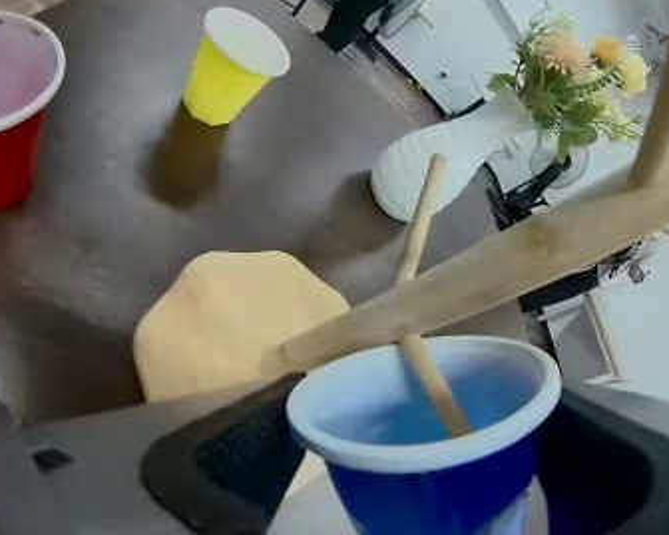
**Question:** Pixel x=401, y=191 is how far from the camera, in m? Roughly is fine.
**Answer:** 0.32

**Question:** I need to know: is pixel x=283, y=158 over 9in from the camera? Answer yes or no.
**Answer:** Yes.

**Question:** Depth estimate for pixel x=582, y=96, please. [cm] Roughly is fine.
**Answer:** 17

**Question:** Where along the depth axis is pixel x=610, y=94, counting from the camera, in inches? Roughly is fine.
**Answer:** 6

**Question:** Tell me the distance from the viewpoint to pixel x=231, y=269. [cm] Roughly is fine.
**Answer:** 20

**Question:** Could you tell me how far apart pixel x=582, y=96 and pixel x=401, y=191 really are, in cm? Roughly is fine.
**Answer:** 21

